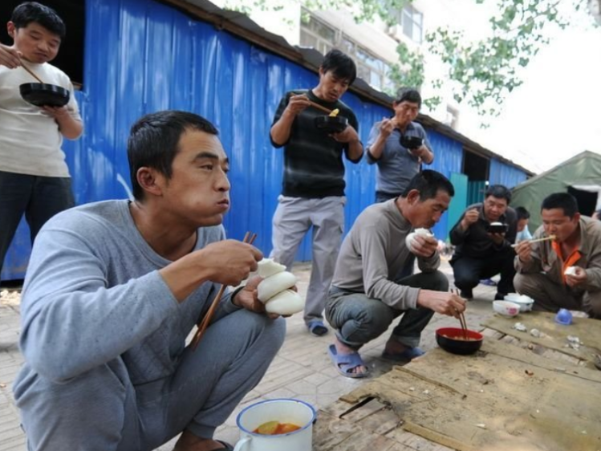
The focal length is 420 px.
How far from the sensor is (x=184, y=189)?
1.37 m

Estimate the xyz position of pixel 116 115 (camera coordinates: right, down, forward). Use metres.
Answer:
(-1.99, -1.19, 4.45)

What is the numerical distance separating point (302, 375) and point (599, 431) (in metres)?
1.52

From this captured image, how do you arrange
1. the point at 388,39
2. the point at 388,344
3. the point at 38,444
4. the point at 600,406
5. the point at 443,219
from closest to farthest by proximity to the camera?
the point at 38,444 → the point at 600,406 → the point at 388,344 → the point at 443,219 → the point at 388,39

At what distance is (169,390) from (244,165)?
4.41 metres

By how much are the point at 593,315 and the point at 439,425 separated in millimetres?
2968

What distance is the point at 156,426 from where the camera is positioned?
4.74 ft

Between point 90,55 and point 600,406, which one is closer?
point 600,406

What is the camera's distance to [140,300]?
105 cm

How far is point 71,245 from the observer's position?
1170 millimetres

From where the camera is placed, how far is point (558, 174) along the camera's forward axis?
10.8 meters

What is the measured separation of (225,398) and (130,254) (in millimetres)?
652

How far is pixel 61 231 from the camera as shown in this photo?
47.2 inches

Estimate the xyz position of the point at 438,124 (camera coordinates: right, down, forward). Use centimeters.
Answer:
(312, -228, 962)

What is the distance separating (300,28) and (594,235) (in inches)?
472

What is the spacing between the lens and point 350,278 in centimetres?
287

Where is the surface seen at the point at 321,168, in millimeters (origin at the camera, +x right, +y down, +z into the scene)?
(174, -486, 3560)

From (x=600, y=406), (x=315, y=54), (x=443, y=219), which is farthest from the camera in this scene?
(x=443, y=219)

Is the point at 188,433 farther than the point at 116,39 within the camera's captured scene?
No

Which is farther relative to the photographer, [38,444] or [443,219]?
[443,219]

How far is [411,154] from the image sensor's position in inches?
160

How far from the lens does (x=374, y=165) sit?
25.9ft

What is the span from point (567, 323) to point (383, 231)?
5.72 ft
